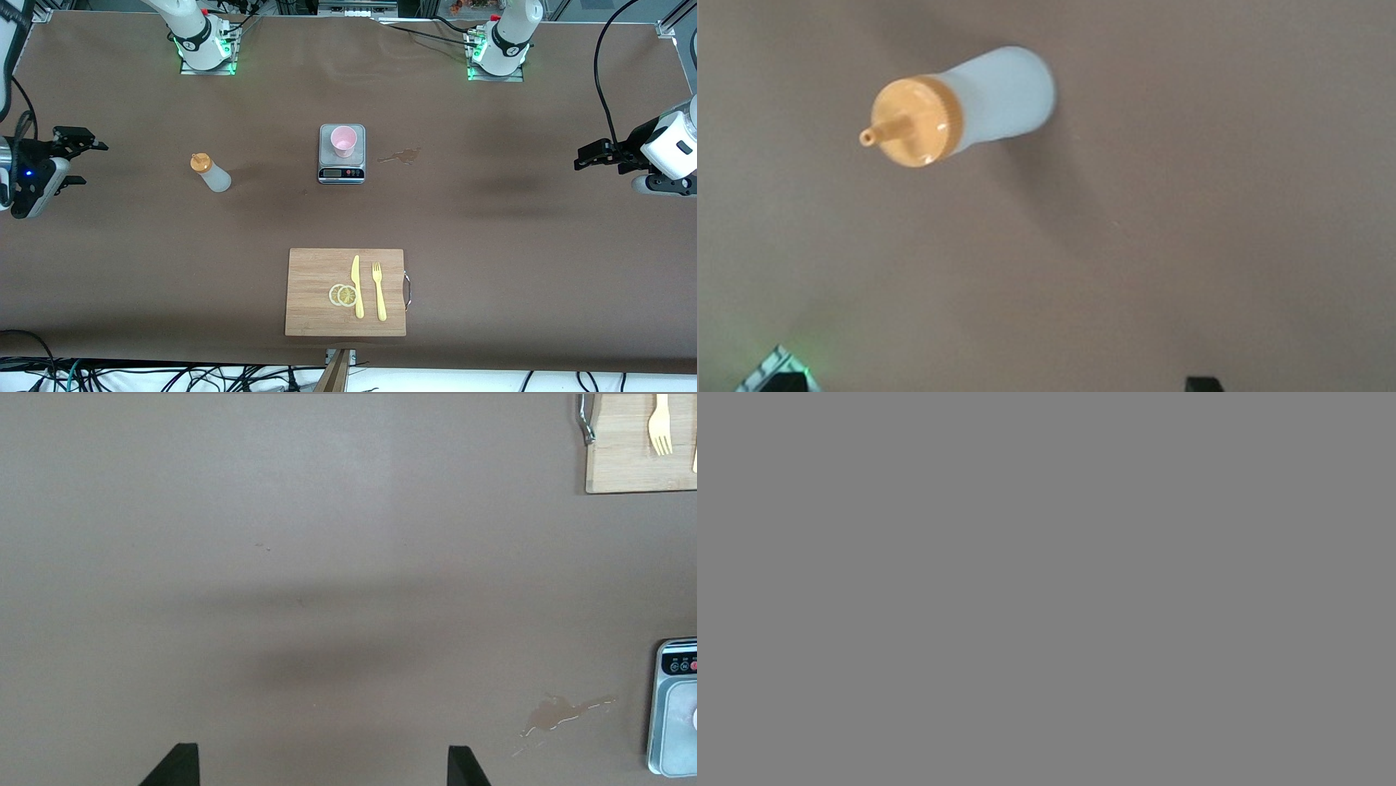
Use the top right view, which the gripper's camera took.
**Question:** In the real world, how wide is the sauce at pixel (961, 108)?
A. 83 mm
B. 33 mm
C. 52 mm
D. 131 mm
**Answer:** C

